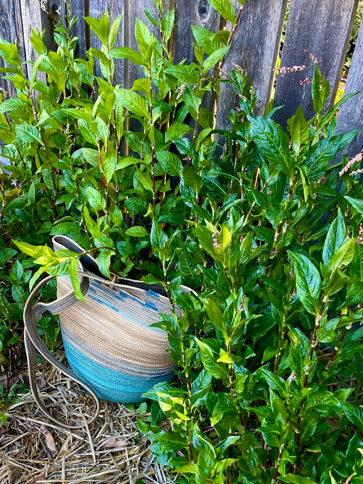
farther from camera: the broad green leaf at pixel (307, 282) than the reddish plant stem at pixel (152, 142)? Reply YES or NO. NO
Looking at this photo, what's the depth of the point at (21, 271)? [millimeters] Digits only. 1676
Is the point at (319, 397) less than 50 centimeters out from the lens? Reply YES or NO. NO
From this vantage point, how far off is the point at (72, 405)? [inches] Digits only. 67
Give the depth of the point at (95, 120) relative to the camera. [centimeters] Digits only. 140
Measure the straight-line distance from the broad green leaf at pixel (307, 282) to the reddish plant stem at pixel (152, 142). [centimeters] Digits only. 58
